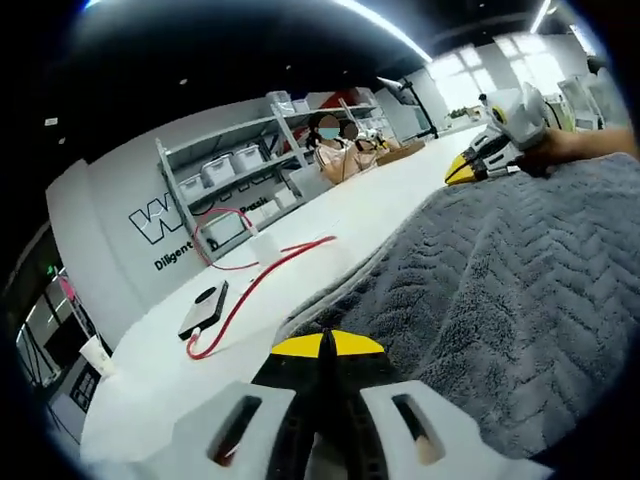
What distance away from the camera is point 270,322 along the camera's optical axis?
18.5 cm

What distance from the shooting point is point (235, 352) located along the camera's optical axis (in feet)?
0.487

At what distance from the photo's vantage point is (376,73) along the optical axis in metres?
2.425

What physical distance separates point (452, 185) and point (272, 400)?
334mm

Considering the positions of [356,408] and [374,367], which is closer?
[356,408]

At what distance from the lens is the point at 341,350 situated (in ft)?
0.291

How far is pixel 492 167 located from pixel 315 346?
1.023ft

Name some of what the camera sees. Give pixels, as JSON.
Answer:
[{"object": "grey towel", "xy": [500, 290]}, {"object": "white table", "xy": [330, 235]}]

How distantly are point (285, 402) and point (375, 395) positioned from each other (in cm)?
3.0

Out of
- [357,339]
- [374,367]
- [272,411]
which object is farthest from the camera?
[357,339]

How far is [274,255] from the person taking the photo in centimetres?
36.3

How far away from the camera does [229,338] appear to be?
0.172 m

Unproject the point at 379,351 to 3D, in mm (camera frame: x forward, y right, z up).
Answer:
(86, 26, -52)

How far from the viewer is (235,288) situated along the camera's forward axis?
28.7cm

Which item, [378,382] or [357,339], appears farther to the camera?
[357,339]

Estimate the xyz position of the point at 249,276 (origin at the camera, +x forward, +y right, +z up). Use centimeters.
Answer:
(32.3, -12.0, -6.0)

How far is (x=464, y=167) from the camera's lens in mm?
259

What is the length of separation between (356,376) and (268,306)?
0.167 meters
